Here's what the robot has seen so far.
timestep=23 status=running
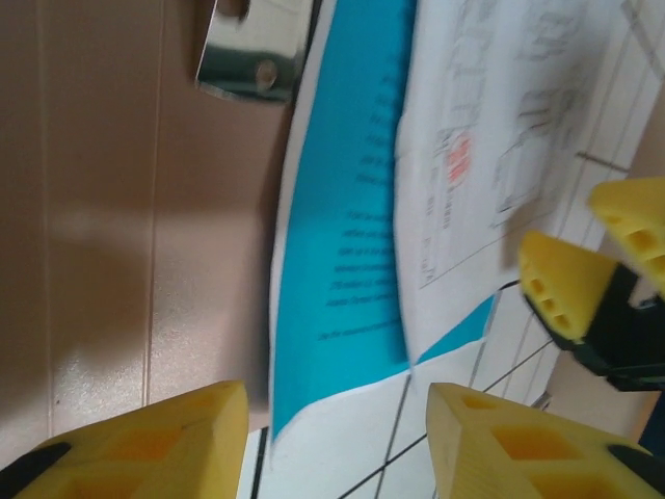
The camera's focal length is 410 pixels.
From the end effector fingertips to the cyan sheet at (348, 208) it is 0.07 meters.
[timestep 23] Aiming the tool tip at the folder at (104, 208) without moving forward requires 0.05 meters left and 0.04 meters up.
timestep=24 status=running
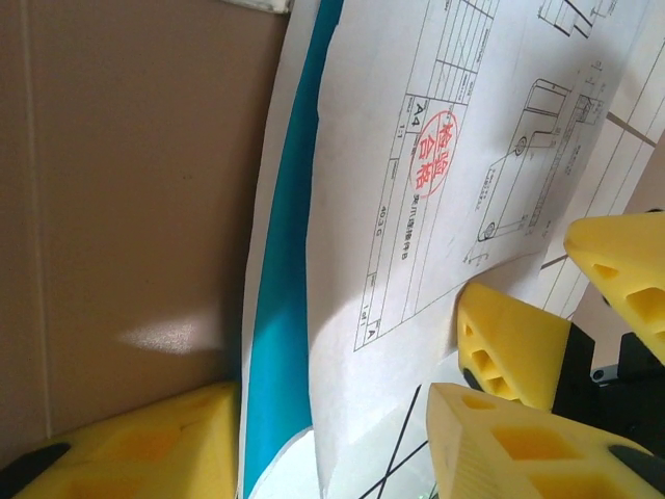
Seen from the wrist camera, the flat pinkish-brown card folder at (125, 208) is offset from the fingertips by 0.03 meters left.
